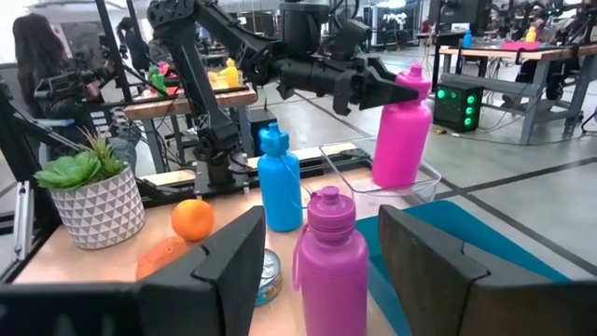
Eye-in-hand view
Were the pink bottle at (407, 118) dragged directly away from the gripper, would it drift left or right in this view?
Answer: Right.
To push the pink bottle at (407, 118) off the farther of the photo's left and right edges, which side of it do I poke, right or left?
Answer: Right.
